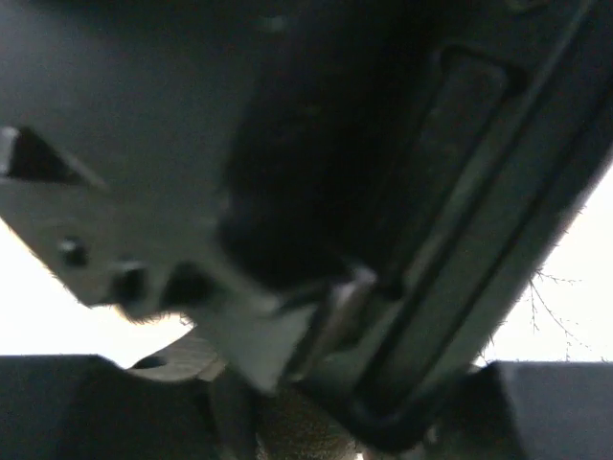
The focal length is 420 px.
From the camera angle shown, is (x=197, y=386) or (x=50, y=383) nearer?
(x=50, y=383)

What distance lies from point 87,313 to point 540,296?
0.590 feet

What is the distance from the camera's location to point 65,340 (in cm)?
14.8

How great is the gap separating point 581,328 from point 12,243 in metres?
0.229

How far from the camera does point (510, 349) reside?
182 mm

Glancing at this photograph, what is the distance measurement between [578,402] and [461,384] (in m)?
0.014

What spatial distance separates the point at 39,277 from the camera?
14.0cm

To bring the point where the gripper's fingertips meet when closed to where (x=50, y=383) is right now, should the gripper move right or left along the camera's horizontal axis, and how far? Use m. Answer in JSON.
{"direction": "left", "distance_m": 0.021}

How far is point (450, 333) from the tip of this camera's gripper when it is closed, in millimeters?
105

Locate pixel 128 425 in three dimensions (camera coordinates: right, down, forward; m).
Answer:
(-0.021, 0.023, 0.048)

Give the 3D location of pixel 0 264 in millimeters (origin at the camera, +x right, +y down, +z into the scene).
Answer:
(-101, 12, 136)

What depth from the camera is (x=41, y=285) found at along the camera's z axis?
0.140 metres

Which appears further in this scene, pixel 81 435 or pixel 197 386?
pixel 197 386

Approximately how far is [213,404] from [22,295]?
105 millimetres

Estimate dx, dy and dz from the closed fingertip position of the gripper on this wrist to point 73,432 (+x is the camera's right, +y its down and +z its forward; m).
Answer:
(-0.021, -0.001, -0.112)

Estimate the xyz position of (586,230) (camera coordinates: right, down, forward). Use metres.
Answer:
(0.115, 0.000, 0.169)

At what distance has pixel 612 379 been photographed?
0.107 ft

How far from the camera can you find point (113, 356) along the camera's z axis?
153 mm

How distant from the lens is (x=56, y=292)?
142mm

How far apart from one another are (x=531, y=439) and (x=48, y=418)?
0.132 feet

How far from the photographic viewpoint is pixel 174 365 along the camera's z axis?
71 mm

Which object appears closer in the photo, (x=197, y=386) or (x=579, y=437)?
(x=579, y=437)

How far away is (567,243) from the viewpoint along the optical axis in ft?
0.553

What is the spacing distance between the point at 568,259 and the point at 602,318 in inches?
1.56
